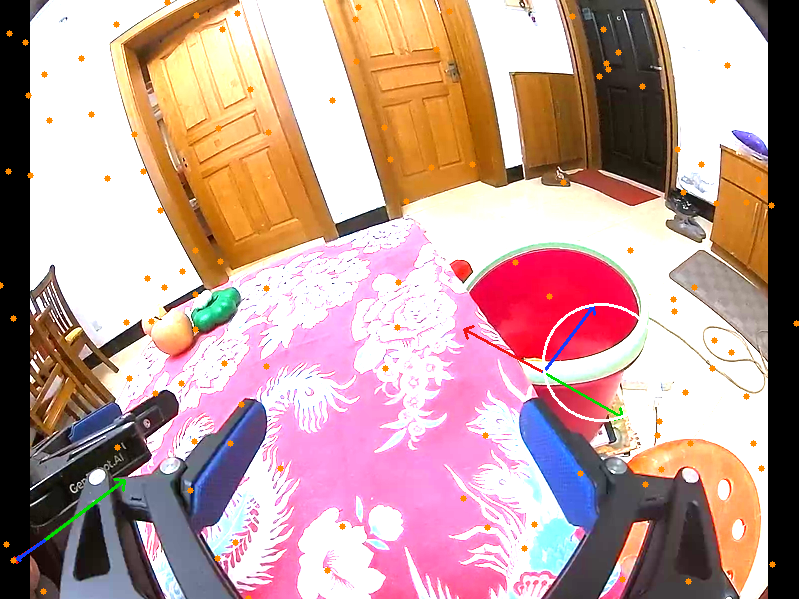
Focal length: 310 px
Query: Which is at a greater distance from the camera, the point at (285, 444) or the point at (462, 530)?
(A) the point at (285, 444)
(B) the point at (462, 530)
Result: (A)
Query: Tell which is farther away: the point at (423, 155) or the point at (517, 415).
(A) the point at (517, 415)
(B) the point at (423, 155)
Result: (B)
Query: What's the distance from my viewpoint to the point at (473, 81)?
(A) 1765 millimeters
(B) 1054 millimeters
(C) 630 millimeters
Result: (A)
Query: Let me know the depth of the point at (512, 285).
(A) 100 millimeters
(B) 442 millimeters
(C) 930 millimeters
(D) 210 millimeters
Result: (B)
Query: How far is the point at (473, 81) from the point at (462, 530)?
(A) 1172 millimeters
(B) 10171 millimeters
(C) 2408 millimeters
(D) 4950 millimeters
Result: (C)
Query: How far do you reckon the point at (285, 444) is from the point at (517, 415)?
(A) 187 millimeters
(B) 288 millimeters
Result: (A)
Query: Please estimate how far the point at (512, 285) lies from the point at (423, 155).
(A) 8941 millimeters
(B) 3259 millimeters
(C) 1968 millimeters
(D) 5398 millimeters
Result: (C)
